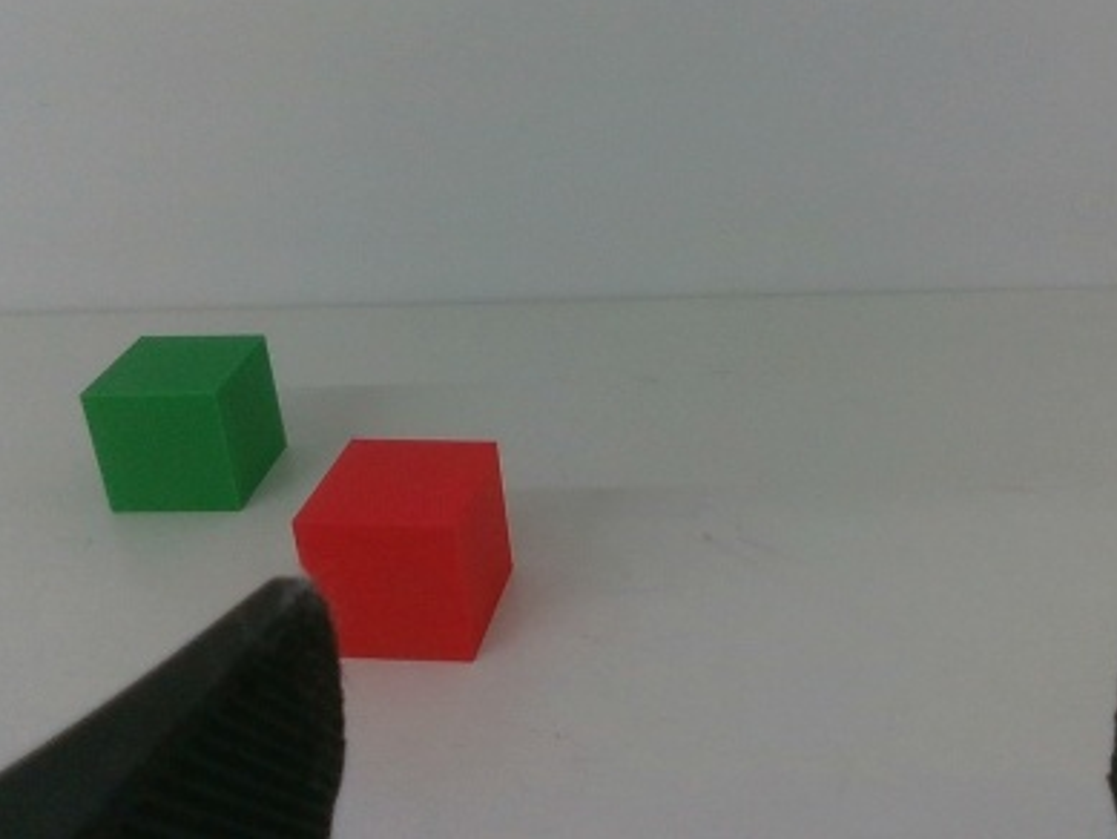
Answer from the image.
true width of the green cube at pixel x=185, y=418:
71 millimetres
